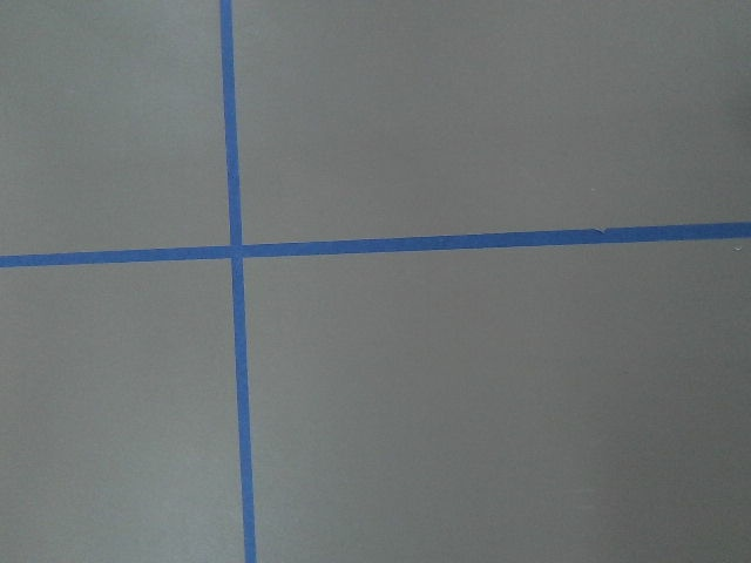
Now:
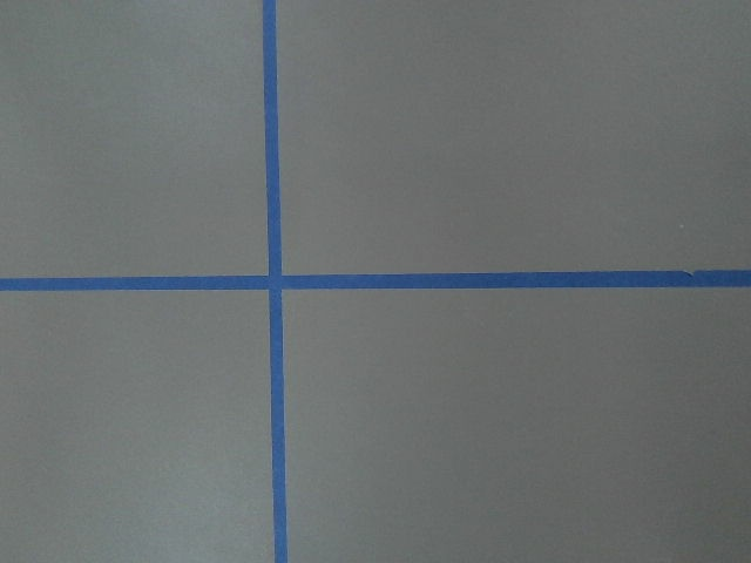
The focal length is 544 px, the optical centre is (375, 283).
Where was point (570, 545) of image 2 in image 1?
[504, 481]
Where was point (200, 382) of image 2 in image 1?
[171, 346]
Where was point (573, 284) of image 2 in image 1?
[499, 244]
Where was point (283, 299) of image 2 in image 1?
[244, 267]
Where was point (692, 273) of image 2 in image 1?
[604, 231]
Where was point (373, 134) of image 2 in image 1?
[321, 114]
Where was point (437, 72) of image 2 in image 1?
[375, 56]
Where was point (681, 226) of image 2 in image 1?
[592, 189]
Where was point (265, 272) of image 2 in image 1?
[227, 243]
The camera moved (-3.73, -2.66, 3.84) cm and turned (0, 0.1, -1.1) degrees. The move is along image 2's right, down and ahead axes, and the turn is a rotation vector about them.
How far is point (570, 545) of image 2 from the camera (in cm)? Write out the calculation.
In image 1: (504, 481)
Lens distortion: small
Corrected for the turn = (504, 481) rotated by (0, -0.1, 1.1) degrees = (499, 483)
Disparity in x = 499 - 570 = -71 px
Pixels from centre = 499 - 375 = 124 px
Depth = (focal length × move right - pixels from centre × move ahead) / disparity = (544 × (-3.73) - 124 × 3.84) / (-71) = (-2029.12 - 476.16) / (-71) = -2505.28 / (-71) = 35.3 cm
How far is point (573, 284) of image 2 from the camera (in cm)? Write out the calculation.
In image 1: (499, 244)
Lens distortion: small
Corrected for the turn = (499, 244) rotated by (0, -0.1, 1.1) degrees = (499, 246)
Disparity in x = 499 - 573 = -74 px
Pixels from centre = 499 - 375 = 124 px
Depth = (focal length × move right - pixels from centre × move ahead) / disparity = (544 × (-3.73) - 124 × 3.84) / (-74) = (-2029.12 - 476.16) / (-74) = -2505.28 / (-74) = 33.9 cm
